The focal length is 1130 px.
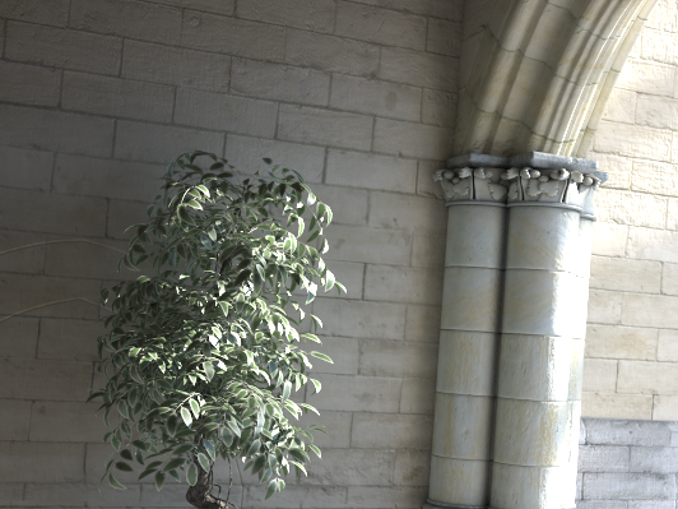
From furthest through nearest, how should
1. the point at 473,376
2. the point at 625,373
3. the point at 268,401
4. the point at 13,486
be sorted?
1. the point at 625,373
2. the point at 473,376
3. the point at 13,486
4. the point at 268,401

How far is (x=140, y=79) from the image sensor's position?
3914mm

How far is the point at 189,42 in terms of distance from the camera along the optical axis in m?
3.97

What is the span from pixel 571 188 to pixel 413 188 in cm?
60

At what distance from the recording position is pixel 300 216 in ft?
12.4

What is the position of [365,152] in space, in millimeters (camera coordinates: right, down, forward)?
(98, -371, 4154)

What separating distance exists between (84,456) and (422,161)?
1589 millimetres

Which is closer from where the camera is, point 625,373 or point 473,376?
point 473,376

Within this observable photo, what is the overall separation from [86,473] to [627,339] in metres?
2.14

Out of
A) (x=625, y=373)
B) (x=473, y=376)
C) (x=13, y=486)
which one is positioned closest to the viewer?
(x=13, y=486)

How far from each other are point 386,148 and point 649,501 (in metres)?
1.77

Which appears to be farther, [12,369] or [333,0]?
[333,0]

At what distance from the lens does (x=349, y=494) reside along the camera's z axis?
407 centimetres

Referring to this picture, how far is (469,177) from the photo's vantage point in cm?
406

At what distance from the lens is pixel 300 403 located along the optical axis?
3726 millimetres

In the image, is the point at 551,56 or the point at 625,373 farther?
the point at 625,373

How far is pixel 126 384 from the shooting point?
3328 mm

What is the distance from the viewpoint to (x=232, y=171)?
3996 mm

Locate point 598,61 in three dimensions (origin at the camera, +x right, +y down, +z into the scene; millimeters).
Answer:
(890, -661, 3839)

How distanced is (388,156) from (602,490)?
1.56 metres

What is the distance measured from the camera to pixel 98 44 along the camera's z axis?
12.7 feet

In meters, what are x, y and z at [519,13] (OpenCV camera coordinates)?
(0.62, -0.82, 3.86)

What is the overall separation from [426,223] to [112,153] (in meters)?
1.15
